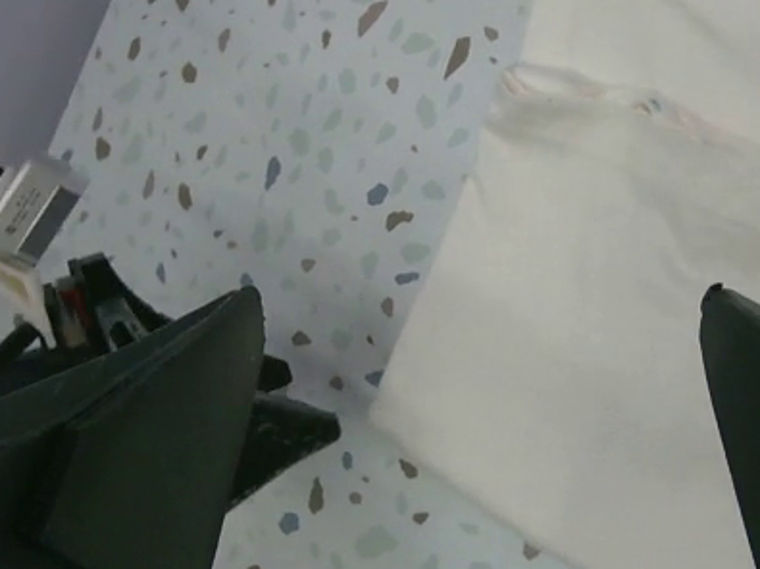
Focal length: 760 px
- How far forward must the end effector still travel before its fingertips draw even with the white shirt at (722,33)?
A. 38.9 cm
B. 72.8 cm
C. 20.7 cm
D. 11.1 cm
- C. 20.7 cm
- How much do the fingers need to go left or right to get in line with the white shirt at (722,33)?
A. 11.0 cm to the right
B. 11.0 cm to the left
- A. 11.0 cm to the right
